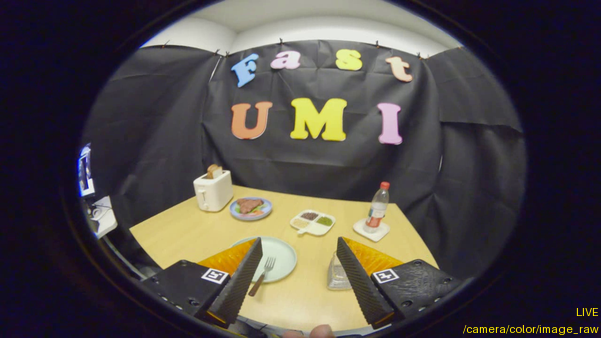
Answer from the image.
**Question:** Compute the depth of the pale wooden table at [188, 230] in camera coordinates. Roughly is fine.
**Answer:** Roughly 39 cm from the viewpoint.

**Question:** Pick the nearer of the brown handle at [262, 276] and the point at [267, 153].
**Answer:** The brown handle at [262, 276], it seems.

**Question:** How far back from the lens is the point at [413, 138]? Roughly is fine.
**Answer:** 77 cm, roughly.

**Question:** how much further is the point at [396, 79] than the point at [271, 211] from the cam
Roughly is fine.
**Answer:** Around 11 cm deeper.

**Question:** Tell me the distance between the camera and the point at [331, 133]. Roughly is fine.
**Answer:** 89 cm from the camera.

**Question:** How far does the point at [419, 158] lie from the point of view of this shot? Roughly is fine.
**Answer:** That's 78 cm.

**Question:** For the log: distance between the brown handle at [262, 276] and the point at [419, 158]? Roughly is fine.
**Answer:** About 107 cm apart.

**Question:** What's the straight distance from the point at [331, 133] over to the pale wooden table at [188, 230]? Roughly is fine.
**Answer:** That's roughly 94 cm.

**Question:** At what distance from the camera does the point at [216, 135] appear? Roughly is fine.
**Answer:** It's roughly 103 cm from the lens.

